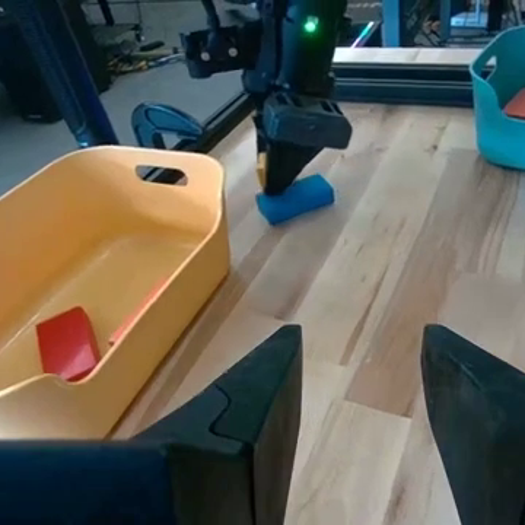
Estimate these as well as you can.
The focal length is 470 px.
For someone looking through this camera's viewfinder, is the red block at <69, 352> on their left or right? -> Left
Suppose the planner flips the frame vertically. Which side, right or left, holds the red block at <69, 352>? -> Left
